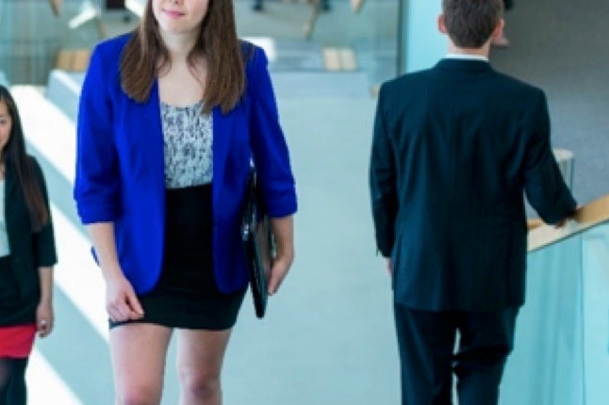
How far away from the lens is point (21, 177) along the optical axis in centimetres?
847

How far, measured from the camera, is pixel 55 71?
1718cm

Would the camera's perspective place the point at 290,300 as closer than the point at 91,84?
No

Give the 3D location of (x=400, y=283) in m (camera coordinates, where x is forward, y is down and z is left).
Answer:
(7.77, 0.21, -0.25)

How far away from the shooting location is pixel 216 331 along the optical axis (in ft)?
21.8

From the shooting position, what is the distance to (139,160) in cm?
631

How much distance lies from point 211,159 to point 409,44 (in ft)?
32.9

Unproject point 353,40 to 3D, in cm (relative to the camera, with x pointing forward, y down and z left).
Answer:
(2017, -110, -33)

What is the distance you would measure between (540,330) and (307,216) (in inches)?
186

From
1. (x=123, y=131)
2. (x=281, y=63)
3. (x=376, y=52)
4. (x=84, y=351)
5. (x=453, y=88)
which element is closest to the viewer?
(x=123, y=131)

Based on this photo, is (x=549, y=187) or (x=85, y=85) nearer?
(x=85, y=85)

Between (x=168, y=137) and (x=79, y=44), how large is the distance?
14846 mm

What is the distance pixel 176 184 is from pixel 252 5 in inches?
913

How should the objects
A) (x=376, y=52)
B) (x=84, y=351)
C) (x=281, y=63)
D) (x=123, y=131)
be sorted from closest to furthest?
1. (x=123, y=131)
2. (x=84, y=351)
3. (x=376, y=52)
4. (x=281, y=63)

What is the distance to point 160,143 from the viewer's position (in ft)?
20.8

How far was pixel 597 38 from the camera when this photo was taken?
658 inches

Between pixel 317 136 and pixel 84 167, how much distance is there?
29.2ft

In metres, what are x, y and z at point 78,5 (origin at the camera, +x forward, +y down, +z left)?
(21.32, -1.41, 1.62)

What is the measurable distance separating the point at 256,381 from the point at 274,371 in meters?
0.16

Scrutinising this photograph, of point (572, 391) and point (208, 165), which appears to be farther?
point (572, 391)

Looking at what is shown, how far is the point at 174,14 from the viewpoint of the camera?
244 inches

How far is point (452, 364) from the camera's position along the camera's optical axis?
26.6 ft

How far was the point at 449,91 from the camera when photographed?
750 centimetres
